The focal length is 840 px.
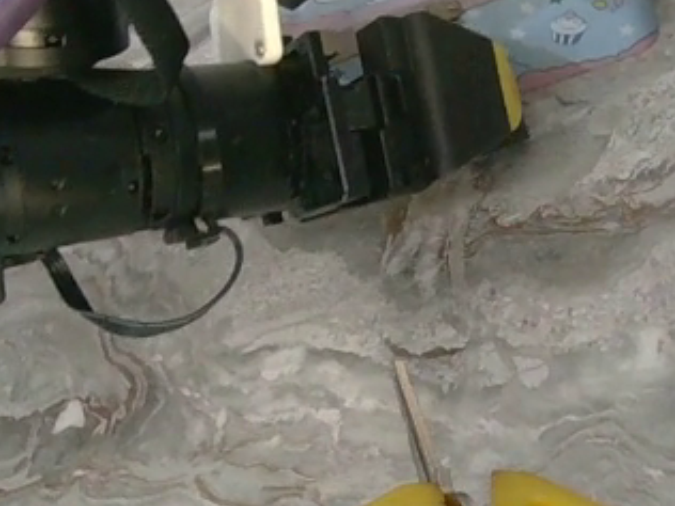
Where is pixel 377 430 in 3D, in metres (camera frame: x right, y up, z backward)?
(0.017, -0.071, -0.342)

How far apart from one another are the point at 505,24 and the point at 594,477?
0.199 m

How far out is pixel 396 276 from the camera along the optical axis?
381mm

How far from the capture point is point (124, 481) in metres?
0.408

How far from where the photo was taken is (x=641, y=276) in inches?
12.18

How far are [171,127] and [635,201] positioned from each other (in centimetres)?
18.3

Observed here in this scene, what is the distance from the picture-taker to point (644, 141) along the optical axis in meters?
0.342

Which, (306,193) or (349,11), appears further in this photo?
(349,11)

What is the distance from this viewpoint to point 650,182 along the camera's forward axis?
0.330 m

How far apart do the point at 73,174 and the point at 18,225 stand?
0.070ft

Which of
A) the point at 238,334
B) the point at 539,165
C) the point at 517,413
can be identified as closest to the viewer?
the point at 517,413

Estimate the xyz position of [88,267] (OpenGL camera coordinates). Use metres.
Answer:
(-0.147, -0.008, -0.524)

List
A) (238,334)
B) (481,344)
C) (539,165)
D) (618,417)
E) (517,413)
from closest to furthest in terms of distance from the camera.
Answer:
(618,417)
(517,413)
(481,344)
(539,165)
(238,334)

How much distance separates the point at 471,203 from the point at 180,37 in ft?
0.556

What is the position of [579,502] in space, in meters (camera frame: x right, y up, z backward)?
(0.024, -0.025, -0.083)

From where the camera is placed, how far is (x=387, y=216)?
0.405 m

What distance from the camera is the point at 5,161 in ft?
0.821

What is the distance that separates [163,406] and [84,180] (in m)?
0.186

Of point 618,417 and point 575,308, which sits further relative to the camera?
point 575,308

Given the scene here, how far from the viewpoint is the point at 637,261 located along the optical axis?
0.314 m

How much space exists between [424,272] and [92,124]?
0.537 feet

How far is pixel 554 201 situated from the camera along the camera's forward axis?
0.353 metres

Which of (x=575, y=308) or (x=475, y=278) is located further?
(x=475, y=278)
